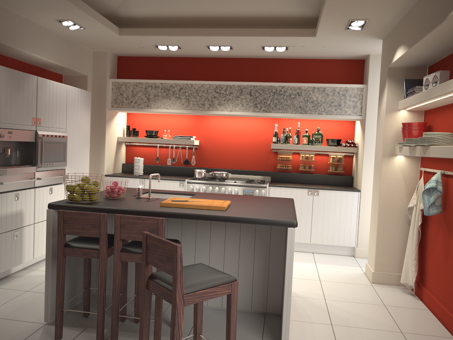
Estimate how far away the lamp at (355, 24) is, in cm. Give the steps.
Opposite edges: (345, 29), (368, 20)
Real size ≈ 27.6 cm
Size in pixels = √((368 − 345)² + (29 − 20)²) = 25 px
Focal length ≈ 390 px
Distance from the camera = focal length × real size ÷ size in pixels = 390 × 27.6 ÷ 25 = 430.6 cm
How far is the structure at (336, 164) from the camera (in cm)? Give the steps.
Opposite edges: (336, 154), (336, 173)
Real size ≈ 31.7 cm
Size in pixels = 173 − 154 = 19 px
Distance from the camera = focal length × real size ÷ size in pixels = 390 × 31.7 ÷ 19 = 650.7 cm
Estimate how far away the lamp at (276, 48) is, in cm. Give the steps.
Opposite edges: (262, 49), (287, 49)
Real size ≈ 35.3 cm
Size in pixels = 287 − 262 = 25 px
Distance from the camera = focal length × real size ÷ size in pixels = 390 × 35.3 ÷ 25 = 550.7 cm
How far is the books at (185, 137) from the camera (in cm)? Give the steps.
Opposite edges: (172, 137), (195, 138)
Real size ≈ 38.9 cm
Size in pixels = √((195 − 172)² + (138 − 137)²) = 23 px
Distance from the camera = focal length × real size ÷ size in pixels = 390 × 38.9 ÷ 23 = 659.6 cm
